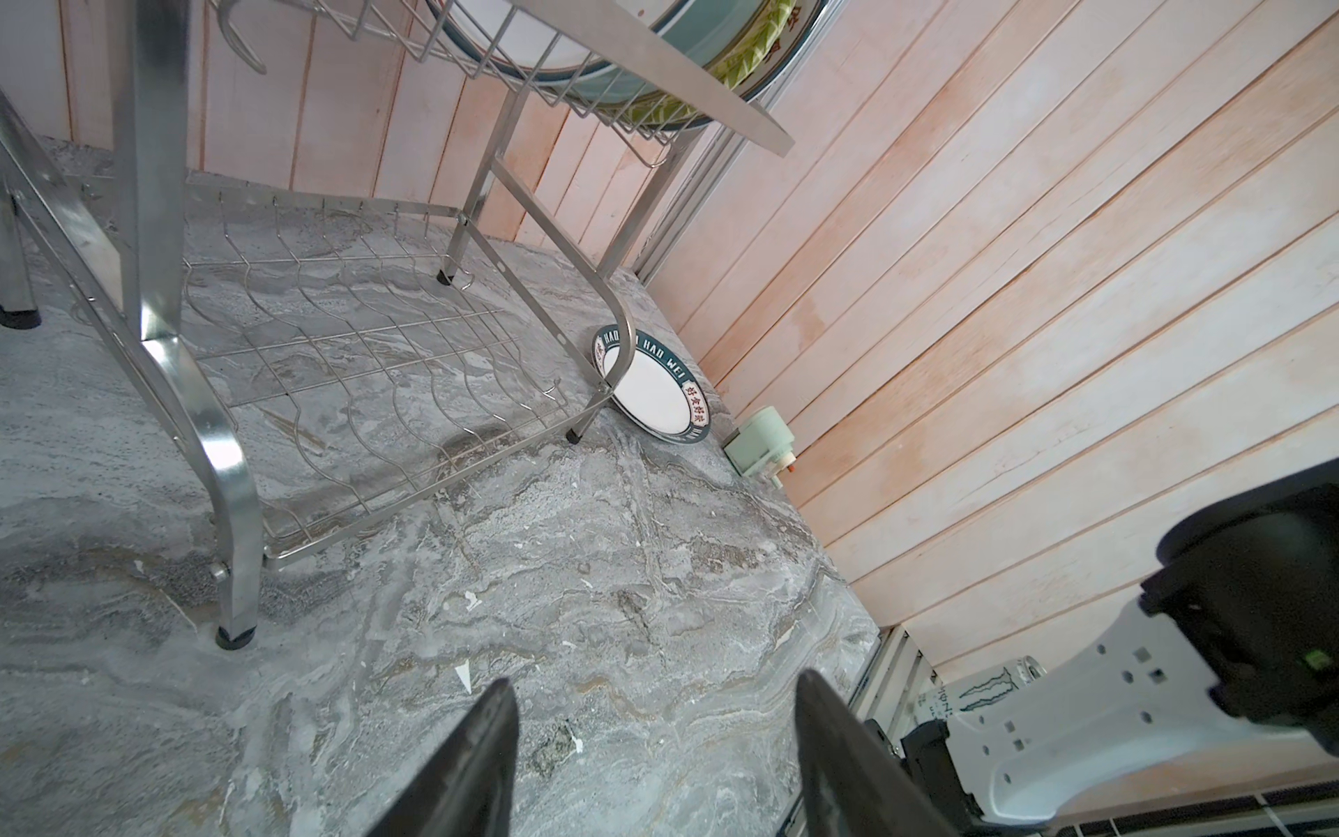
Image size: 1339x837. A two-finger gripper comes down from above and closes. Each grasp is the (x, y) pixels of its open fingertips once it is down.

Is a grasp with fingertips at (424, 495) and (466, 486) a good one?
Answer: No

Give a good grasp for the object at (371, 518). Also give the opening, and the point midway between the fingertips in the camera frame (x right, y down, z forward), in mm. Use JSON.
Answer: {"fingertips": [[432, 474], [460, 508]], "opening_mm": 35, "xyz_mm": [-171, 45, 381]}

